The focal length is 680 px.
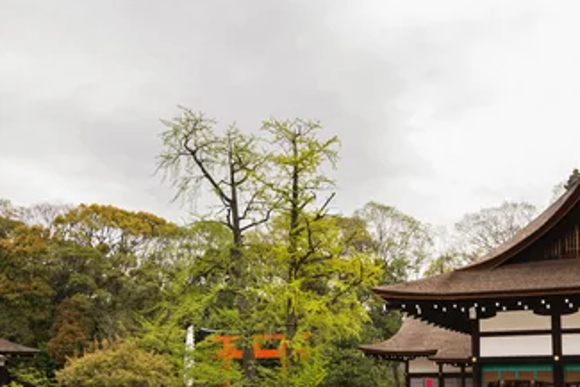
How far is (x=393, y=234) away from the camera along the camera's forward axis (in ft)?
170

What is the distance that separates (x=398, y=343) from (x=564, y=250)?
50.5 ft

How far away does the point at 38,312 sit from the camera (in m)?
48.1

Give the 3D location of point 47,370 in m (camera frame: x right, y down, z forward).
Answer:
(-15.79, 11.66, 46.27)

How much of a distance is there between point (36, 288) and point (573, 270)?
3939 centimetres

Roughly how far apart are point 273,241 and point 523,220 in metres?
30.1

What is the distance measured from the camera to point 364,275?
83.0 feet

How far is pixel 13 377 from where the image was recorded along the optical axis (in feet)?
148

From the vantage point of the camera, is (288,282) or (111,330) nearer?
(288,282)

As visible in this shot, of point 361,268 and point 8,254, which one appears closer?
point 361,268

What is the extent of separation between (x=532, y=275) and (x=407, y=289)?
11.5 feet

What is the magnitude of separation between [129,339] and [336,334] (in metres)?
8.11

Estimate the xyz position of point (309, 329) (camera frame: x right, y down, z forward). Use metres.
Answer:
(0.77, 5.13, 25.48)

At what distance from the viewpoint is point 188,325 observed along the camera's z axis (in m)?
30.1

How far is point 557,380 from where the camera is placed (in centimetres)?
1710

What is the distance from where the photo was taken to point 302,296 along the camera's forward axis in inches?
936

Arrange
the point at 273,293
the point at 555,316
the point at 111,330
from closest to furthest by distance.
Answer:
the point at 555,316, the point at 273,293, the point at 111,330

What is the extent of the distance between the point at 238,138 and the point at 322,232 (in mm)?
4727

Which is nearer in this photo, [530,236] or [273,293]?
[530,236]

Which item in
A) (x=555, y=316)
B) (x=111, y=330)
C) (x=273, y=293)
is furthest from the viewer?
(x=111, y=330)

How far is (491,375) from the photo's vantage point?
1839 centimetres

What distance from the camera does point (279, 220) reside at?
2551 centimetres

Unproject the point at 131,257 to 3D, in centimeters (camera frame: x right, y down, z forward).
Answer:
(-1144, 473, 5089)
